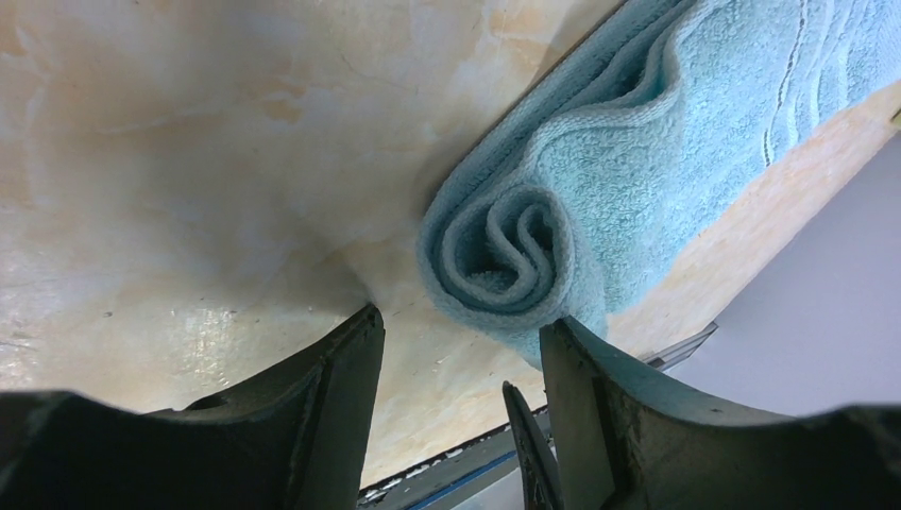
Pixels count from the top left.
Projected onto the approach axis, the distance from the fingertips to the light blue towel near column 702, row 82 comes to 6.0 cm.
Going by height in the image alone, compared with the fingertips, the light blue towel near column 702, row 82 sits higher.
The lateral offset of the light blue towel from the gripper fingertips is 8.1 cm right.
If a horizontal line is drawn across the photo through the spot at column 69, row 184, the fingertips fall below it.
